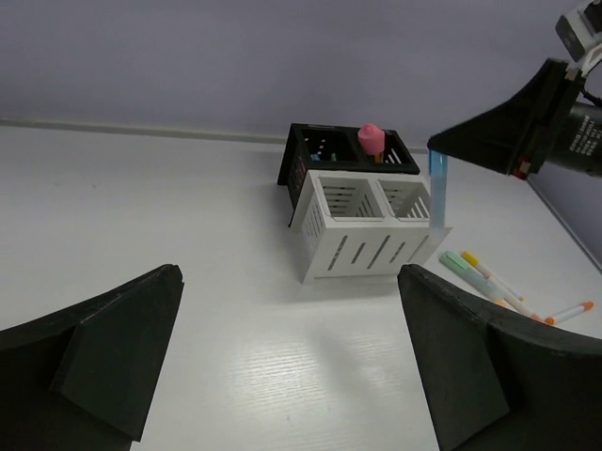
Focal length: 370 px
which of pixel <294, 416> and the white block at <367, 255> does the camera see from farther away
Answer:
The white block at <367, 255> lies farther out.
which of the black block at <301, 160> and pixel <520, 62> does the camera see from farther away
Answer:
Pixel <520, 62> lies farther out.
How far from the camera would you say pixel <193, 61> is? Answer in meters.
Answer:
About 0.631 meters from the camera.
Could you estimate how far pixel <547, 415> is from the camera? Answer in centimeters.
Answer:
That's 6.2 centimeters.
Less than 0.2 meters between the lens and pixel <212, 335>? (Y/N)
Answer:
N.
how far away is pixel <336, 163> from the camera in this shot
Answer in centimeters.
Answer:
Close to 52.9 centimeters.
